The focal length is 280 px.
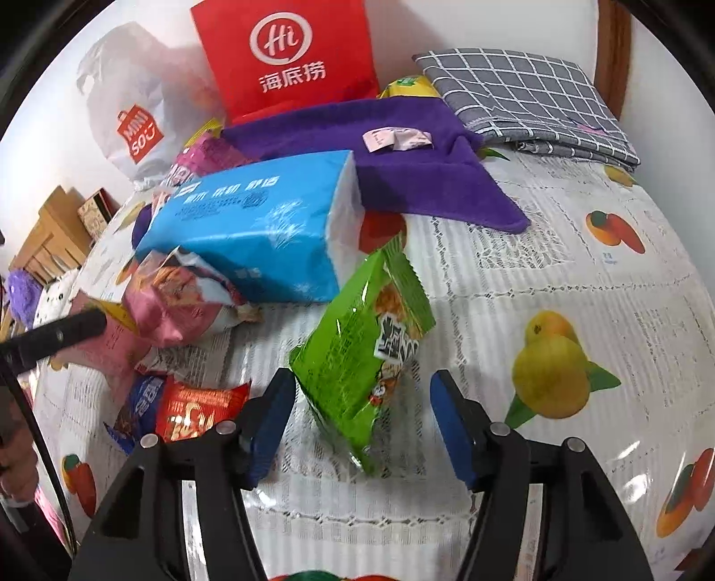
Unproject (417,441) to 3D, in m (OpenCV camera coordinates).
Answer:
(0.024, 0.063, 0.113)

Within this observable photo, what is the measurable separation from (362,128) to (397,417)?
0.326 m

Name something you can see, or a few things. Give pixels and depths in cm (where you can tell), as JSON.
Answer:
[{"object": "green snack bag", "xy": [361, 353], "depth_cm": 8.9}, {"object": "red packet", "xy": [197, 410], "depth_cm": 11.0}, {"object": "pink bag", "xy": [179, 300], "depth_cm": 10.4}, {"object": "wooden shelf", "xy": [48, 237]}]

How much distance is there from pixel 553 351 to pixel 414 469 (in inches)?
3.87

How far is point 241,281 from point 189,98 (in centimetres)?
37.1

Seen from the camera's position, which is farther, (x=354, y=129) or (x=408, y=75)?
(x=408, y=75)

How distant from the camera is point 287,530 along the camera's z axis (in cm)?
9.5

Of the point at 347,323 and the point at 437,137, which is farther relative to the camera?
the point at 437,137

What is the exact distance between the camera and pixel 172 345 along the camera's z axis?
123 mm

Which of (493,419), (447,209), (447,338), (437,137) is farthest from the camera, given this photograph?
(437,137)

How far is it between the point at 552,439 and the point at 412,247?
14.6 cm

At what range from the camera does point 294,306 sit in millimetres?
167

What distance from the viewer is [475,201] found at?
17.6cm

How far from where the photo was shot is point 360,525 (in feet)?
0.309

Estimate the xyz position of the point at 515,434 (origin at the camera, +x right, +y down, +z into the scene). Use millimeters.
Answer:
(46, 40, 68)

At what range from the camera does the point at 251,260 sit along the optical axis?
0.456 ft

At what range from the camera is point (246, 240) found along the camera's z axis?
12.8 cm

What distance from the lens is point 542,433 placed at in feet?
0.341
